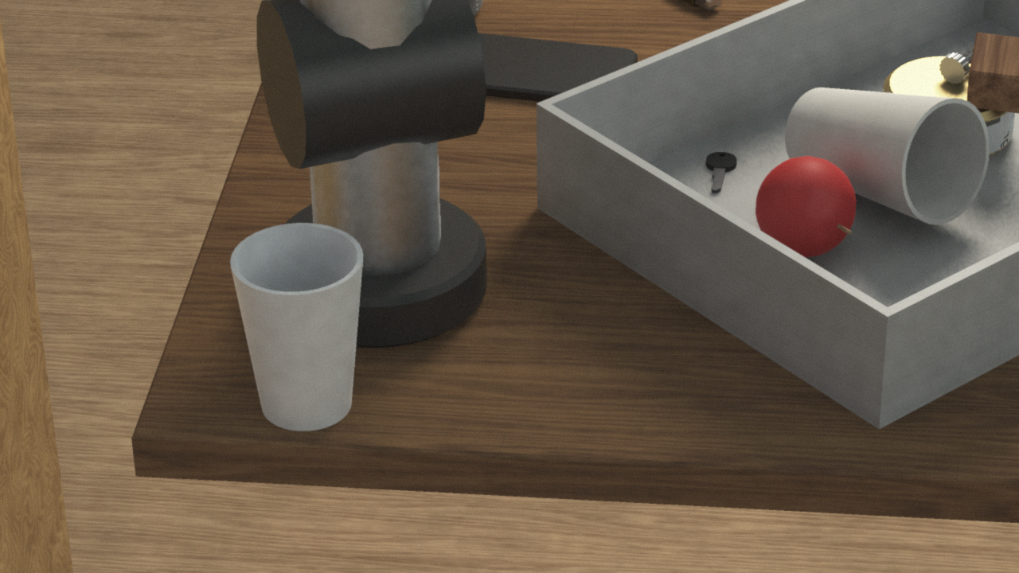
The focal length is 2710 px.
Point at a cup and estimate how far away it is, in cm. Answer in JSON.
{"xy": [883, 144], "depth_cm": 161.7}
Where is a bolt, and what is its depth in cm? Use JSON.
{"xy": [956, 66], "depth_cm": 172.9}
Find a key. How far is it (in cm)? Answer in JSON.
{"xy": [720, 168], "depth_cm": 171.6}
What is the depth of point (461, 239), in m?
1.60
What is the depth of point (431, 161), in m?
1.55
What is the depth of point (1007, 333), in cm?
153.3
